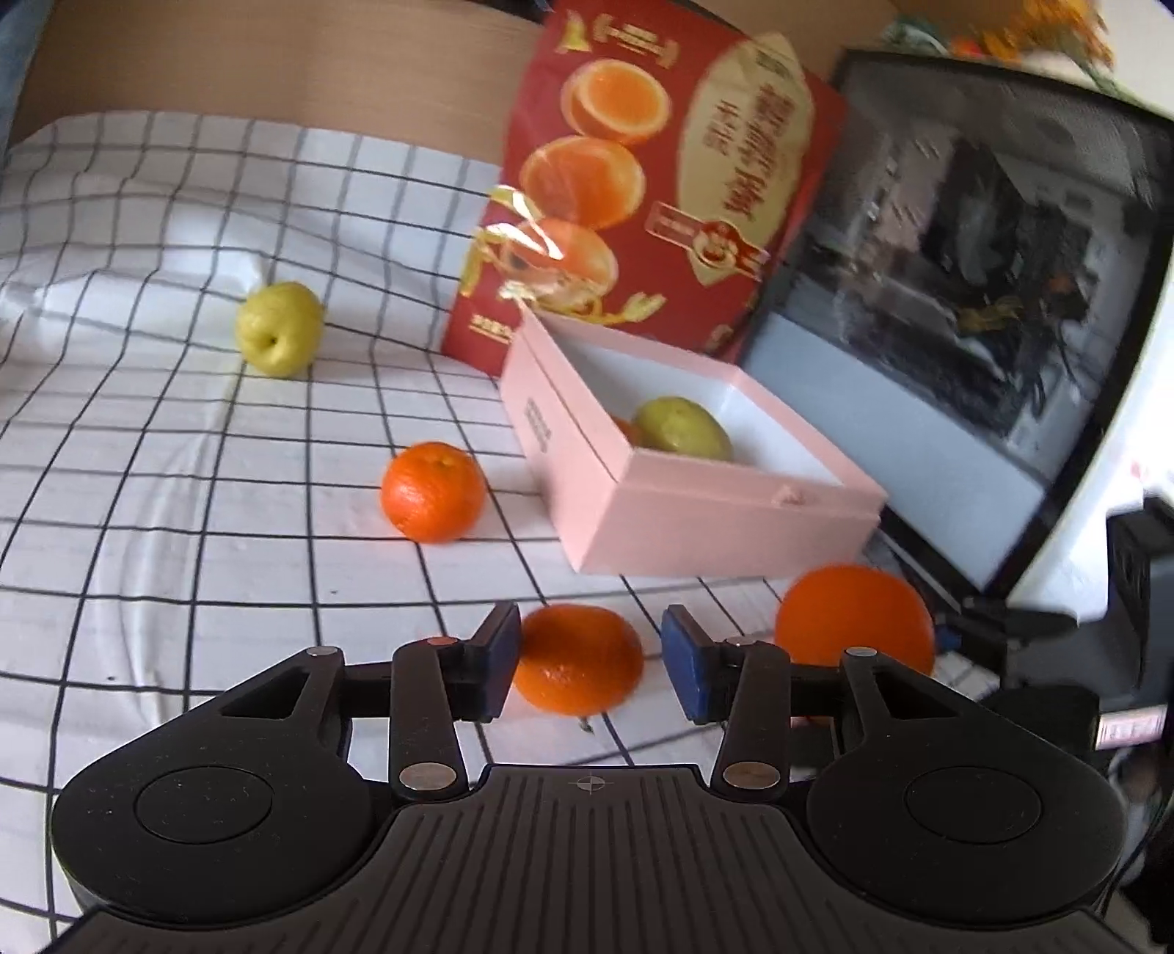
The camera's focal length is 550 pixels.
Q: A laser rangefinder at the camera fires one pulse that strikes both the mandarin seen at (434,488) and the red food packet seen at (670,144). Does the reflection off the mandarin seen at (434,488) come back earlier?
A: yes
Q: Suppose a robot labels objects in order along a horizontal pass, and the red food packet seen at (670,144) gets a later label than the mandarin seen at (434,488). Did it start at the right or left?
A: left
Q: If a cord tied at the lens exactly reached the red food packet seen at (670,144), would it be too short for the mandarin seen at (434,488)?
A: no
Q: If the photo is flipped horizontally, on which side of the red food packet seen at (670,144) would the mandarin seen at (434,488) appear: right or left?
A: right
